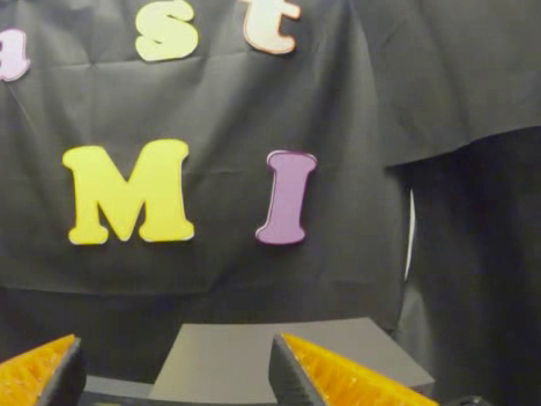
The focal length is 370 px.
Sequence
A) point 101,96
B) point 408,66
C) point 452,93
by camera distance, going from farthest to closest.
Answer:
1. point 101,96
2. point 408,66
3. point 452,93

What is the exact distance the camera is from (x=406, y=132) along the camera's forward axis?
0.871 metres

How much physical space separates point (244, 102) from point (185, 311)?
0.700m

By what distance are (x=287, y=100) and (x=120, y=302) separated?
819 millimetres

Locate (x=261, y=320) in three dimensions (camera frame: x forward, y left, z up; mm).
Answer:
(1052, 13, -397)

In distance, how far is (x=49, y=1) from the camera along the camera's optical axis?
2.981ft

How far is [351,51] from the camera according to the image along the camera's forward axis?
3.395 feet

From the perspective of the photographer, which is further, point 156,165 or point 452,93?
point 156,165

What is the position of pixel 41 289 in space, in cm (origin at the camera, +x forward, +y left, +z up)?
(93.5, 67.2, -31.0)

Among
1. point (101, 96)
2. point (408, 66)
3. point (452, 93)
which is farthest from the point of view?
point (101, 96)

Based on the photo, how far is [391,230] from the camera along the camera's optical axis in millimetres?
1002

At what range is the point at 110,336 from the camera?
984 mm

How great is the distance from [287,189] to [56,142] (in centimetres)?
67.7

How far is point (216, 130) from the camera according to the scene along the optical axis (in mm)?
980

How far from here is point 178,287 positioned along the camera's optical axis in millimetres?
1005

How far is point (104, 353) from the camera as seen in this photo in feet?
3.234

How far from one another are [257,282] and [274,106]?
0.568 metres

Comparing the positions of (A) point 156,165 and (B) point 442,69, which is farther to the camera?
(A) point 156,165

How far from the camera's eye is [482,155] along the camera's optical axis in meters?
0.732

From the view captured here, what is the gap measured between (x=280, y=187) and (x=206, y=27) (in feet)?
1.934

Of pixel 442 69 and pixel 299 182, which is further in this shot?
pixel 299 182

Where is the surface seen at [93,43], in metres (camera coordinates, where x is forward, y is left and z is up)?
(0.936, 0.510, 0.563)

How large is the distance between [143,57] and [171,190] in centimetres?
45.8
